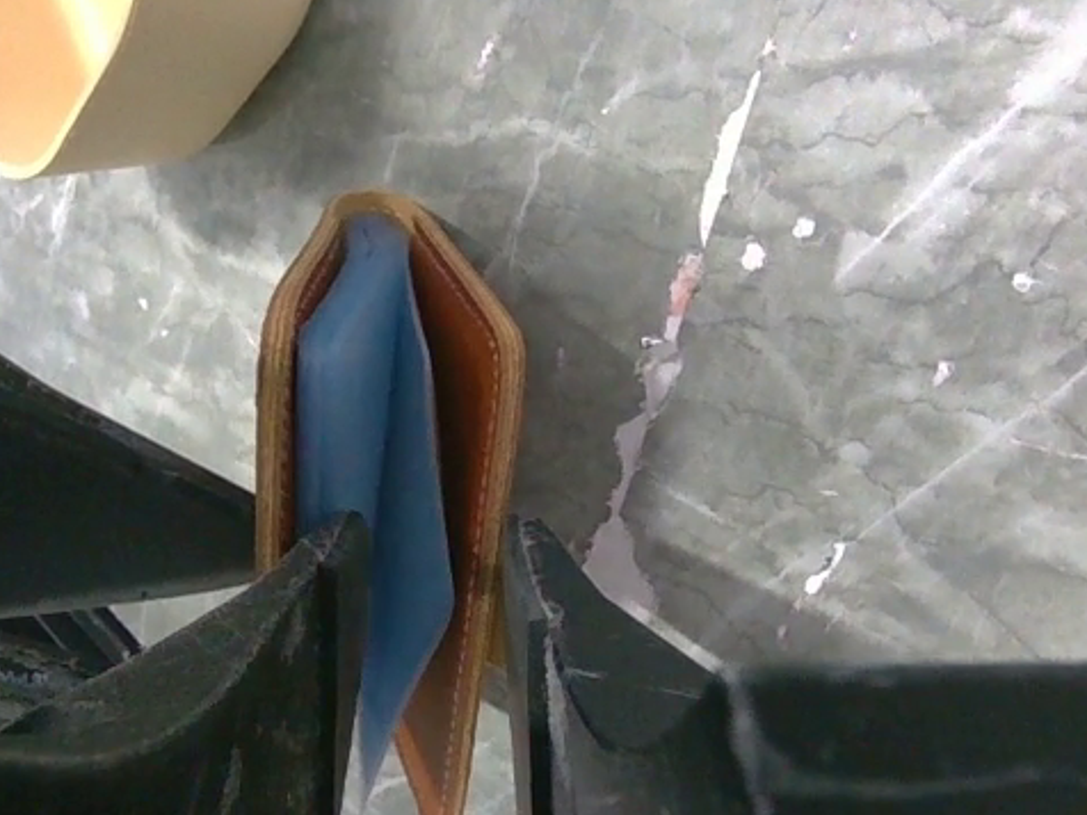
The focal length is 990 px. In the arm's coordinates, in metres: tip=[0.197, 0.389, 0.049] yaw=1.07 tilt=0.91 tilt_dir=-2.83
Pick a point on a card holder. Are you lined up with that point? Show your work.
Card holder: at (478, 361)
Spot straight below the gripper: (481, 517)
Offset right in the picture ≈ -0.002 m
Offset up in the picture ≈ 0.024 m
Picture right, in the arm's axes = (cos(yaw), sin(yaw)) = (cos(1.07), sin(1.07)) = (0.480, 0.877)
Picture up, in the arm's axes = (-sin(yaw), cos(yaw)) = (-0.877, 0.480)
Move = offset right × picture right + offset up × picture up = -0.002 × (0.480, 0.877) + 0.024 × (-0.877, 0.480) = (-0.022, 0.010) m
New position = tip + move = (0.197, 0.389) + (-0.022, 0.010) = (0.175, 0.399) m
Distance to move = √((-0.022)² + 0.010²) = 0.024 m
Lined up (within 0.02 m)? 0.024 ≥ 0.02, so no
